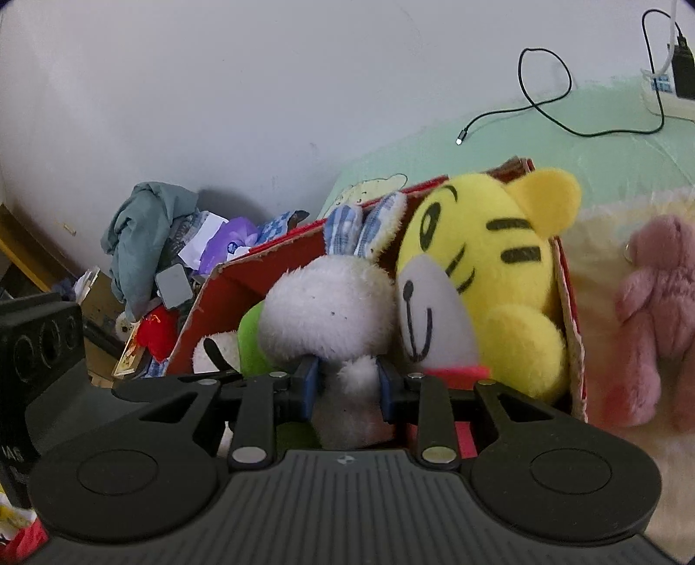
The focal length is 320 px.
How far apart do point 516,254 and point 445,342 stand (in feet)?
0.150

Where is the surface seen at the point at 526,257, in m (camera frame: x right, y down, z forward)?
(0.062, -0.008, 0.101)

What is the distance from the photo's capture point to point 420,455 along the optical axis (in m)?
0.057

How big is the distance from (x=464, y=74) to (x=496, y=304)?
19.09 inches

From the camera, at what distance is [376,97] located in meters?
0.499

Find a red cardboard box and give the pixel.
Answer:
(234, 295)

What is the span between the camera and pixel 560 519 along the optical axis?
0.033 m

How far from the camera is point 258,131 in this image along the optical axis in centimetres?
61.3

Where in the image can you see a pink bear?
(656, 313)

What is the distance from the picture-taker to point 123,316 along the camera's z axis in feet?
2.816

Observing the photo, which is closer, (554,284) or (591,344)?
(554,284)

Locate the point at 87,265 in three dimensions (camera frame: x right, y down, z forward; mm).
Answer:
(-1628, -102, 1540)

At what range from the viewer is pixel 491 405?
0.073 metres

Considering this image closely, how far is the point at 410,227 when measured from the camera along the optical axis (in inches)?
6.11

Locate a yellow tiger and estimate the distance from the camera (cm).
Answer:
(491, 243), 10.5 cm

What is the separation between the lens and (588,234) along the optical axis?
23.2 centimetres

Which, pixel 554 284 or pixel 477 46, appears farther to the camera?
pixel 477 46

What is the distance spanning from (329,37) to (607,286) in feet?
1.705

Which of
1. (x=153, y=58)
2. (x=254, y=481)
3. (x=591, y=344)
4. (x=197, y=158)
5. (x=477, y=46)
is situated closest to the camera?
(x=254, y=481)

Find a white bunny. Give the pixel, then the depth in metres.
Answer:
(325, 313), 0.144 metres

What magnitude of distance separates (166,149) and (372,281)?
804 millimetres
